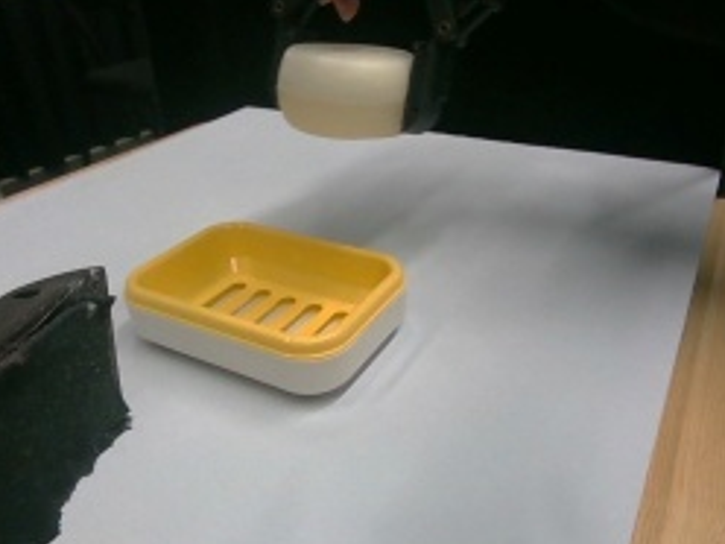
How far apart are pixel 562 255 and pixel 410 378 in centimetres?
16.3

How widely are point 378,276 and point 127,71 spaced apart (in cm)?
189.9

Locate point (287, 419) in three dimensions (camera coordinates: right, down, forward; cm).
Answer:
(-3.3, 6.6, 28.5)

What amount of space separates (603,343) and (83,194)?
1.408ft

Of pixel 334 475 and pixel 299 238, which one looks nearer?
pixel 334 475

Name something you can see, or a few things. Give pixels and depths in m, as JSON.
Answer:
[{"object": "pale rounded soap bar", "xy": [346, 92], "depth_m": 0.278}]

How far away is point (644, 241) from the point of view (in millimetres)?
430

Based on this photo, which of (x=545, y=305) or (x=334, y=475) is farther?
(x=545, y=305)

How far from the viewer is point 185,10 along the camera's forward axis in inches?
53.40

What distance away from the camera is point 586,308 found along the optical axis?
35.7 centimetres

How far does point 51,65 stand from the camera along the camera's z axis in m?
2.03

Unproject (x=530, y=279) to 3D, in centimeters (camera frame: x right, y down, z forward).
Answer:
(10.3, 0.5, 39.0)

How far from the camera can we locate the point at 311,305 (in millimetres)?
350

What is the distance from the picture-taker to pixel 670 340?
32.9cm

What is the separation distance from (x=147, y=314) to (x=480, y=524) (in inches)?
7.29

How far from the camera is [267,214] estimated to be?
0.48 metres

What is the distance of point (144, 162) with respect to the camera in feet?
1.98

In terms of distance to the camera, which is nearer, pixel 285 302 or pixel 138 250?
pixel 285 302
